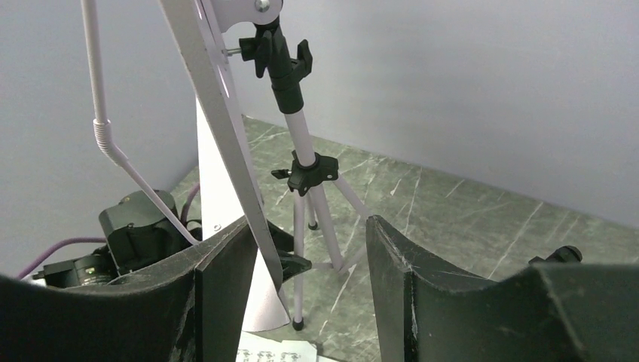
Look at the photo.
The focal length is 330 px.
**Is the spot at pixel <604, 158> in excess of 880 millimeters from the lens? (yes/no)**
no

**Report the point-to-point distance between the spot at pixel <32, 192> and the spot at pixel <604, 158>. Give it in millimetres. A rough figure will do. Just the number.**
990

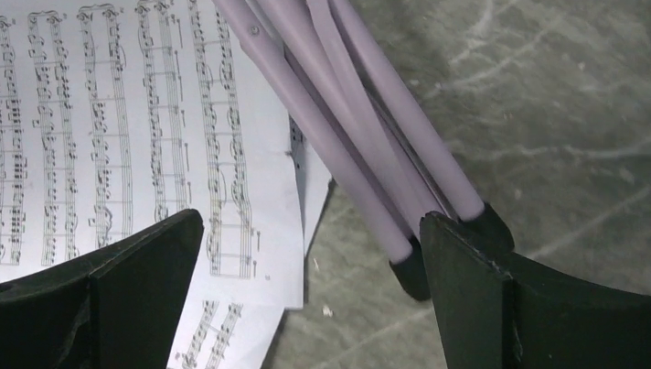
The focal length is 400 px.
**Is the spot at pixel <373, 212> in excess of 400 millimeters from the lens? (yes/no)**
no

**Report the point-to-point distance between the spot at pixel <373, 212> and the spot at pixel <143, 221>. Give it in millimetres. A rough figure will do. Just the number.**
162

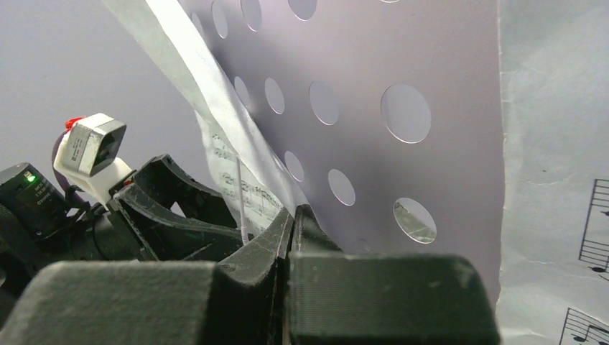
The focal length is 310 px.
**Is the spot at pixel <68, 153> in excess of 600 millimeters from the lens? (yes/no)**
no

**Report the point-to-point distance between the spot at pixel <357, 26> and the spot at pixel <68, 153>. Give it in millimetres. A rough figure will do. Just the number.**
265

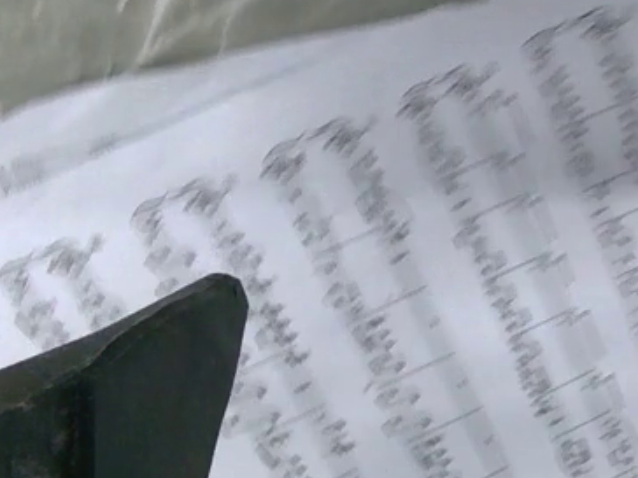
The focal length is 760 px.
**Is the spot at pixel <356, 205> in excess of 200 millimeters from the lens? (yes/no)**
yes

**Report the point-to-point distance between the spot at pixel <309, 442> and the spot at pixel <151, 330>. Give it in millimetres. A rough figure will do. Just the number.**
147

